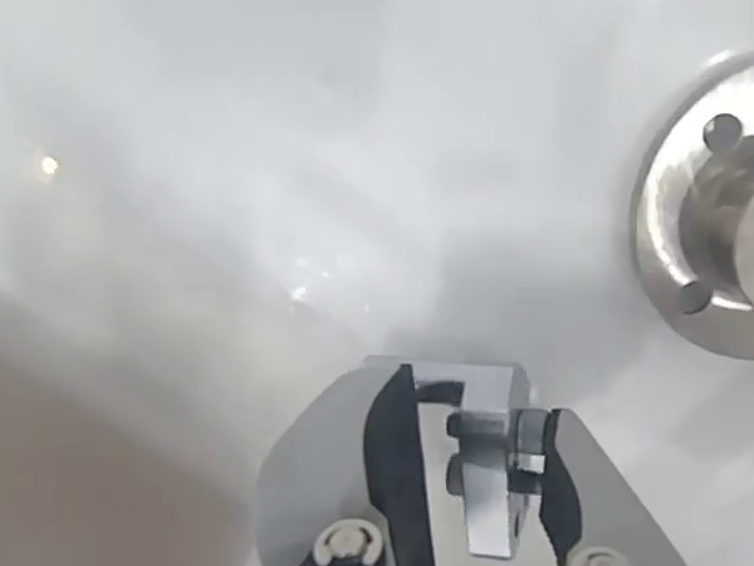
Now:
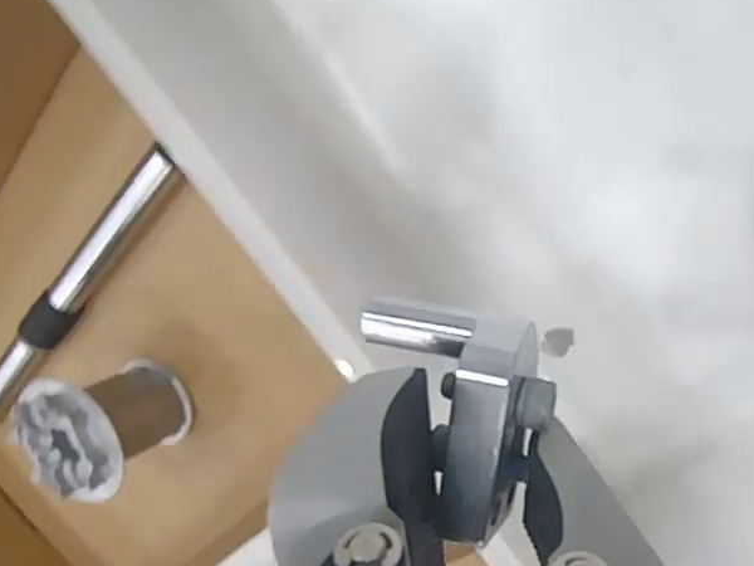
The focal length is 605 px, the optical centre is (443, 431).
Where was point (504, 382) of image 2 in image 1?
moved
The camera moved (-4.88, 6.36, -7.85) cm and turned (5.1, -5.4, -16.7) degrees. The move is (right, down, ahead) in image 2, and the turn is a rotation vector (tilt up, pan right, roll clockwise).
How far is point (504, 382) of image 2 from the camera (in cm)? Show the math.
In image 1: it moved, so can't triangulate
Depth ≈ 11.5 cm
